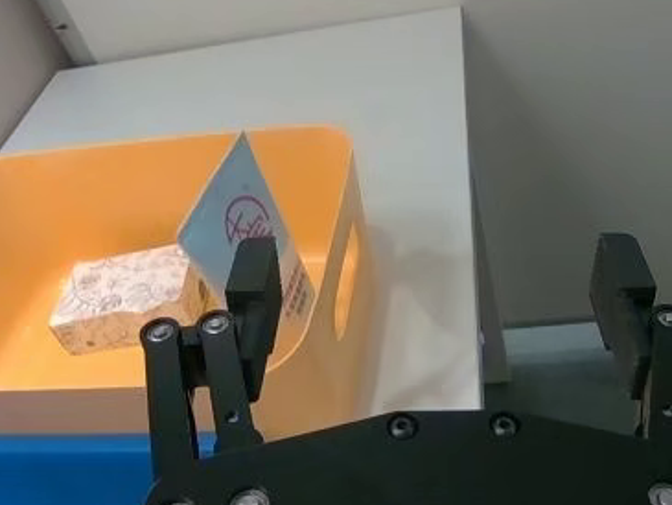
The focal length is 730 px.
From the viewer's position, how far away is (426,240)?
607 mm

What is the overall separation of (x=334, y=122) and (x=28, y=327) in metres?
0.34

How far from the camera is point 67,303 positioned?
0.56m

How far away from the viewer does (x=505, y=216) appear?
1.11 metres

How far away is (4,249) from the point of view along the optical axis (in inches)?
23.26

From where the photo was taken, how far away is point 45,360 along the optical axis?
57.8cm

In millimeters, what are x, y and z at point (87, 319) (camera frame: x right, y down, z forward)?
(-177, 47, 547)

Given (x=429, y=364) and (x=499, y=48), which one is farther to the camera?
(x=499, y=48)

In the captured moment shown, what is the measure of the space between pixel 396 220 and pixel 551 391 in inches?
33.69

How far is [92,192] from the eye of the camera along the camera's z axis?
22.67 inches

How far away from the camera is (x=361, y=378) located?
0.53m

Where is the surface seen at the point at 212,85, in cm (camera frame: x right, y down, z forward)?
(-14.4, -19.6, 85.4)

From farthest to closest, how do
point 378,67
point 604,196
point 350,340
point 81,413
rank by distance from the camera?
point 604,196 → point 378,67 → point 350,340 → point 81,413

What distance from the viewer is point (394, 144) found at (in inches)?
27.74

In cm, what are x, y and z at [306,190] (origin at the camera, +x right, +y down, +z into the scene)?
(-2.1, -4.7, 55.0)

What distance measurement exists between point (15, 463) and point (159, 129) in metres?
0.45

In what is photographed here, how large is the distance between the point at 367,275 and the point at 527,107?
0.51 meters

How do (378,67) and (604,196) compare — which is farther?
(604,196)

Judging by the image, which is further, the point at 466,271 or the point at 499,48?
the point at 499,48

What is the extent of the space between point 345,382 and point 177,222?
196 mm

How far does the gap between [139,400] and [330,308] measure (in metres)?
0.12

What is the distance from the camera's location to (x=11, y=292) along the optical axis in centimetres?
60.2

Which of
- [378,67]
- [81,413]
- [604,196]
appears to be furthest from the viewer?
[604,196]
